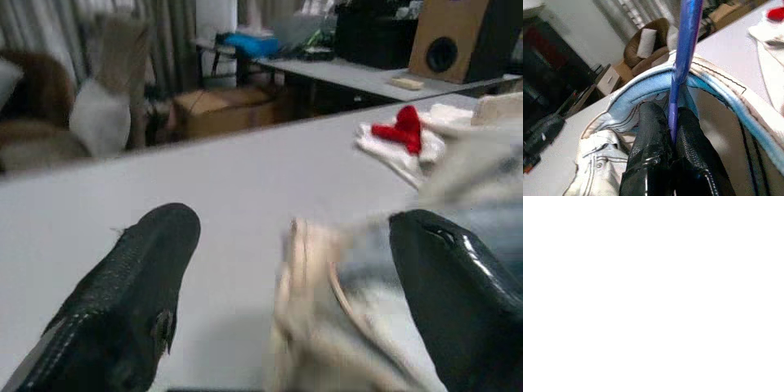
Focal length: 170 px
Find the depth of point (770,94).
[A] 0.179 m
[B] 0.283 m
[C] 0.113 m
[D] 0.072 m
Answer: B
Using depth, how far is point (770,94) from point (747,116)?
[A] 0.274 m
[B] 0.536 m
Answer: A
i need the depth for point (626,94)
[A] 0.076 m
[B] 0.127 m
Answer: B
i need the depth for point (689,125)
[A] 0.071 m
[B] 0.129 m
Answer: A
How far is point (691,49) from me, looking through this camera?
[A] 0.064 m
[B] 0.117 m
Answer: A
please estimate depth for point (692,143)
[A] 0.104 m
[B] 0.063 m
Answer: B
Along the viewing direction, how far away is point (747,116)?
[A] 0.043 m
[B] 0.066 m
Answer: B
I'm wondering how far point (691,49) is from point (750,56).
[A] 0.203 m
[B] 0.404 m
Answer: B
